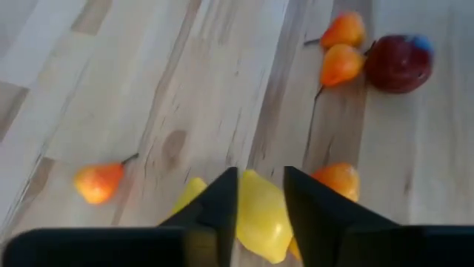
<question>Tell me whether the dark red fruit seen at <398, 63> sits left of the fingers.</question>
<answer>no</answer>
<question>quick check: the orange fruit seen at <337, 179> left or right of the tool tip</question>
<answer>The orange fruit seen at <337, 179>? right.</answer>
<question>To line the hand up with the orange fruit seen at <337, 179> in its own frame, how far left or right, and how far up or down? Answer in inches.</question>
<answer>To line the gripper up with the orange fruit seen at <337, 179> in its own frame, it should move 2.3 inches to the right and 1.4 inches down.</answer>
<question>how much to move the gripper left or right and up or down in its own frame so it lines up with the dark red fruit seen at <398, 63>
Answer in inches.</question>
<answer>Go 4.2 inches to the right and 1.6 inches up.</answer>
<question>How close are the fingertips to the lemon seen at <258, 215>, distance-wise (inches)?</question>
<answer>The lemon seen at <258, 215> is 2.2 inches away.</answer>
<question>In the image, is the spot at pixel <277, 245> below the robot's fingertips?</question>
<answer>Yes.</answer>
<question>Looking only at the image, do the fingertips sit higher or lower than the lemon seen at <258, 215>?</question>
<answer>In the image, the fingertips appear higher than the lemon seen at <258, 215>.</answer>
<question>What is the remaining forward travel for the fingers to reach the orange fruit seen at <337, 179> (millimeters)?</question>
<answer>Estimated 54 millimeters.</answer>
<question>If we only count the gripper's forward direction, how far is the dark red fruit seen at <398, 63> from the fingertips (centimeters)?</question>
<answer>Estimated 9.1 centimeters.</answer>
